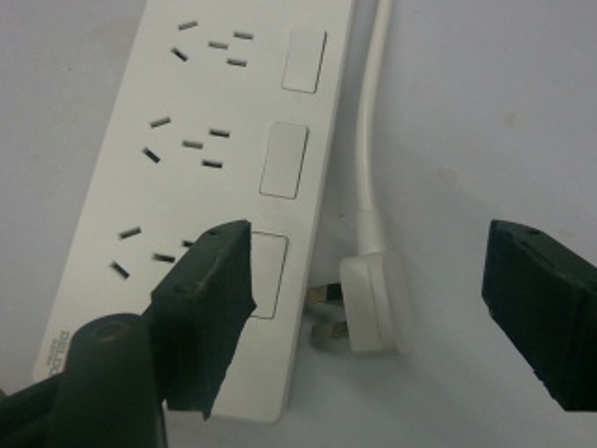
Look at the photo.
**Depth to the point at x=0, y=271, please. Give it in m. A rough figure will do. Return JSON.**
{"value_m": 0.18}

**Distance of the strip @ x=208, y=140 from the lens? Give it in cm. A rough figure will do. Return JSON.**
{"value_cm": 16}

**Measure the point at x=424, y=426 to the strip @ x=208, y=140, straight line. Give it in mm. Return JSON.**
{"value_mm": 140}

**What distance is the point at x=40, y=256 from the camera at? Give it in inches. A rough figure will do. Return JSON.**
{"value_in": 7}

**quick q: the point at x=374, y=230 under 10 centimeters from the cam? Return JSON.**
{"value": false}

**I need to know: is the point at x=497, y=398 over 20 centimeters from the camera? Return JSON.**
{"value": false}

